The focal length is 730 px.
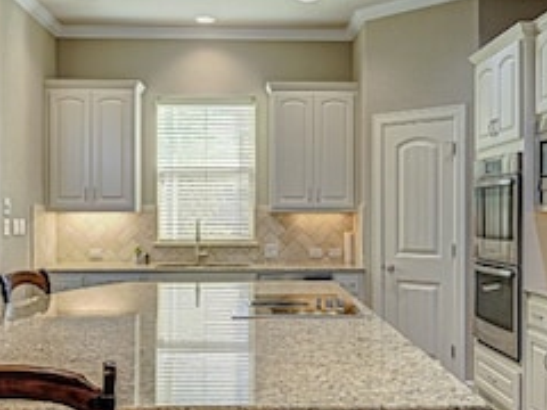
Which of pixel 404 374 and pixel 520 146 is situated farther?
pixel 520 146

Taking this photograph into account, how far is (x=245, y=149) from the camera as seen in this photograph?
6599 millimetres

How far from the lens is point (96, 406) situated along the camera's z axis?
150cm

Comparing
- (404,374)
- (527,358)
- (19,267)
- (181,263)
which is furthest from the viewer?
(181,263)

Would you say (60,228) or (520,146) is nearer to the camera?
(520,146)

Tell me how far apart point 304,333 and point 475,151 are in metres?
2.94

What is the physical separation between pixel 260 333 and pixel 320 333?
22 cm

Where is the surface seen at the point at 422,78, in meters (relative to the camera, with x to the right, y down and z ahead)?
(1.12, -0.94, 5.51)

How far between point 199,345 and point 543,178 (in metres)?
2.57

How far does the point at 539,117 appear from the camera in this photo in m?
4.23

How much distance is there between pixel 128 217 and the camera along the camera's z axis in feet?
21.6

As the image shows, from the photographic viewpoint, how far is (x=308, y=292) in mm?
3904

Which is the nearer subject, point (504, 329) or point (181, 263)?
point (504, 329)

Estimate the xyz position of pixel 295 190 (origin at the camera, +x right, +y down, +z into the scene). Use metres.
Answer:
(0.19, -0.12, 6.29)

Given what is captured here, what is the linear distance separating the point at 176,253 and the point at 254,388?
4772mm

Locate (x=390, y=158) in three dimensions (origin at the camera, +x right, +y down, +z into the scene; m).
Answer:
(0.91, -0.36, 5.70)

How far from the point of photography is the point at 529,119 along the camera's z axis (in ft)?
14.1

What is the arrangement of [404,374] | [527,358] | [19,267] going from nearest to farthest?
1. [404,374]
2. [527,358]
3. [19,267]

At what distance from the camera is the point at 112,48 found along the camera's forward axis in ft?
21.6

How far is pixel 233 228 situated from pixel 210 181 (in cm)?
47

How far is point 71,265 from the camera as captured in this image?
21.0ft

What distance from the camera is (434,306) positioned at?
5389 mm

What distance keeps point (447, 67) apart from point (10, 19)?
3.15m
